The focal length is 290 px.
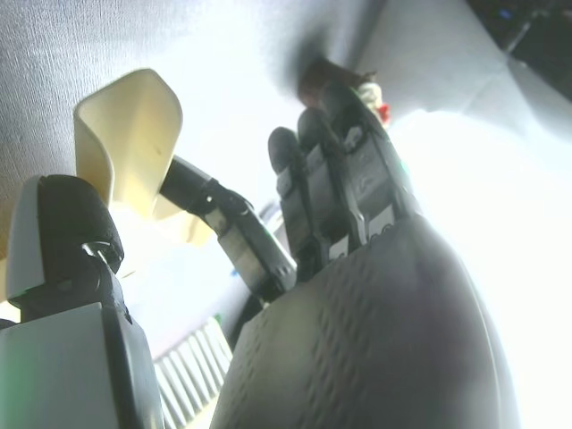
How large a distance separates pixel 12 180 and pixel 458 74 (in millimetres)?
304

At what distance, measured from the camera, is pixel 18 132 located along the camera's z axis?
10.4 centimetres

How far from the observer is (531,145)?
0.824 ft

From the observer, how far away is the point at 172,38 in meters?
0.13

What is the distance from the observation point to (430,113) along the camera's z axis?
0.28 meters

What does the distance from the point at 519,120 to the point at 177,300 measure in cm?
38.9

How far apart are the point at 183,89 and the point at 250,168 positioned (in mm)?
124

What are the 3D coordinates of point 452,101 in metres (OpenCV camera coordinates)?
(0.135, -0.110, 0.261)

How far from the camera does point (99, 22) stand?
0.10m

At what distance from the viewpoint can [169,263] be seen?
0.26 meters

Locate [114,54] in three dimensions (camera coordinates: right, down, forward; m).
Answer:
(-0.075, -0.067, 0.114)

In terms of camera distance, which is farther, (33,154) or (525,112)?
(525,112)

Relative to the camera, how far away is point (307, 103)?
0.25 metres

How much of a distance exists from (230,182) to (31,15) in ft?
0.60

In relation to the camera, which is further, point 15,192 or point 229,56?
point 229,56

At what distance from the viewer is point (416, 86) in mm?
272

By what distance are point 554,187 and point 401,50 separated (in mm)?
191

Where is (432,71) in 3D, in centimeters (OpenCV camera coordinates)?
(11.5, -13.5, 25.8)

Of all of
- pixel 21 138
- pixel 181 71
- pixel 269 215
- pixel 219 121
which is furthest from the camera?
pixel 269 215

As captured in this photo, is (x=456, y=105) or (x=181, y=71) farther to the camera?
(x=456, y=105)

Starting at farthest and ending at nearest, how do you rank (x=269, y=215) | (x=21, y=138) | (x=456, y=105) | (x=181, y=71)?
(x=269, y=215), (x=456, y=105), (x=181, y=71), (x=21, y=138)

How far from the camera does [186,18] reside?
12.7cm

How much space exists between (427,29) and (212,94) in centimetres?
19.7
